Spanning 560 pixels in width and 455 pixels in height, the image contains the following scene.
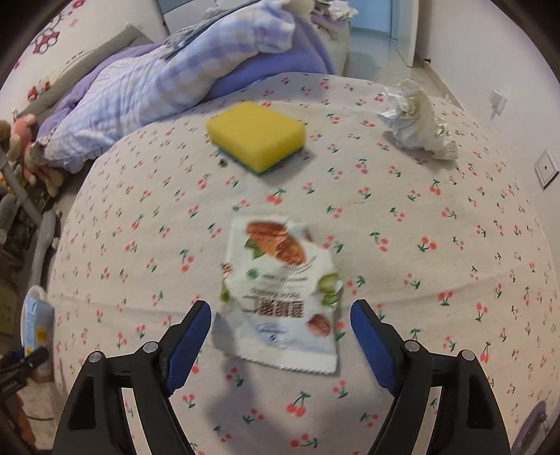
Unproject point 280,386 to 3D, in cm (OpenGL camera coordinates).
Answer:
(-0.1, -8.7, -11.5)

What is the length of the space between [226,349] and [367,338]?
90mm

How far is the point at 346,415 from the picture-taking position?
0.102 metres

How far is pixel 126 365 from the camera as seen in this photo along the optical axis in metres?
0.057

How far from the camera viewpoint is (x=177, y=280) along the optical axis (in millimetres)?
154

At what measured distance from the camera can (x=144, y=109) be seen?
0.877ft

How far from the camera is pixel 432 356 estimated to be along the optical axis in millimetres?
62

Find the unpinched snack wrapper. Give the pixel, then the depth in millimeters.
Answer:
[280,294], 127 millimeters

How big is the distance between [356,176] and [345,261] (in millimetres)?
82

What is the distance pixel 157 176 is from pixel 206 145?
0.069 meters

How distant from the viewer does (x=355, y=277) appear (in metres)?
0.140

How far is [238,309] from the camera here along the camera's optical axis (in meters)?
0.129

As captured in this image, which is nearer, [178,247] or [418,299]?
[418,299]

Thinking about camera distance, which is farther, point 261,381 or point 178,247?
point 178,247

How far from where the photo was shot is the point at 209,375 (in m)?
0.121

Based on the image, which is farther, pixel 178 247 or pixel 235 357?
pixel 178 247

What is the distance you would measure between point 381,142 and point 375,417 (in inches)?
9.65

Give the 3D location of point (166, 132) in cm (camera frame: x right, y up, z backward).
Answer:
(-17.3, 17.1, -25.7)
